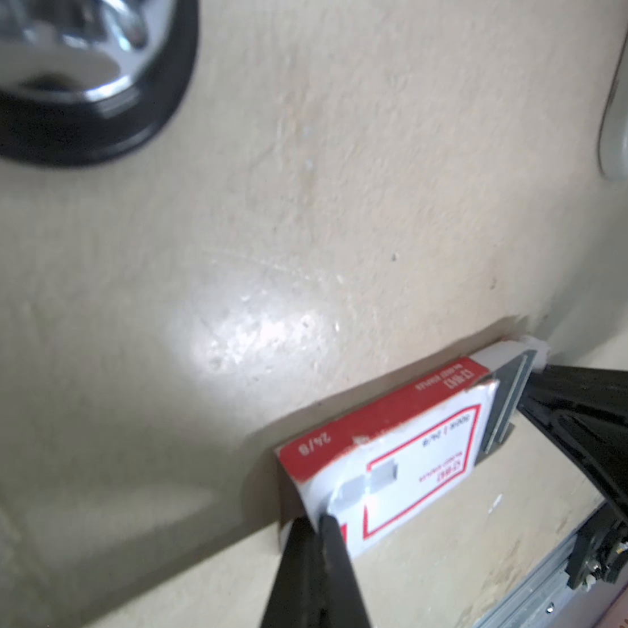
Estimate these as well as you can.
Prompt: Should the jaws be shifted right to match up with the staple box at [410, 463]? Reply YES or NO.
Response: YES

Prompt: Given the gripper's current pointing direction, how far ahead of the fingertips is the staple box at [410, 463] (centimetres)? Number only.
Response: 1.6

